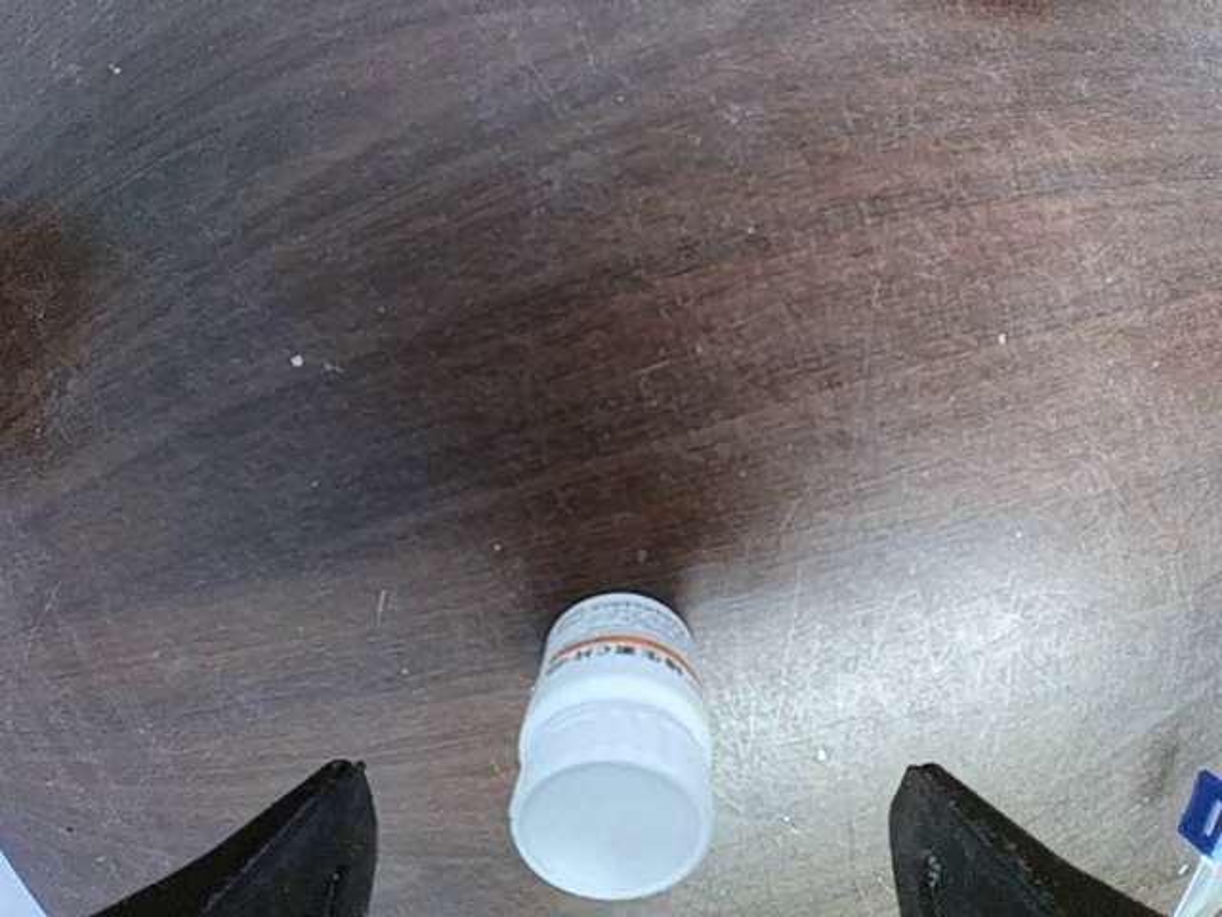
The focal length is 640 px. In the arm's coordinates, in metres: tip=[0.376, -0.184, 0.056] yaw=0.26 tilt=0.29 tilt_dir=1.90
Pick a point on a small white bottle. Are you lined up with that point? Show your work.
Small white bottle: at (613, 793)
Spot straight below the gripper: (635, 811)
Error right in the image ≈ -0.003 m
Error up in the image ≈ 0.011 m
Image right, in the arm's axes = (cos(yaw), sin(yaw)) = (cos(0.26), sin(0.26)) = (0.966, 0.257)
Image up, in the arm's axes = (-sin(yaw), cos(yaw)) = (-0.257, 0.966)
Move = error right × image right + error up × image up = -0.003 × (0.966, 0.257) + 0.011 × (-0.257, 0.966) = (-0.006, 0.010) m
New position = tip + move = (0.376, -0.184) + (-0.006, 0.010) = (0.370, -0.174) m
Distance to move = √((-0.006)² + 0.010²) = 0.012 m
Lined up (within 0.02 m)? 0.012 < 0.02, so yes
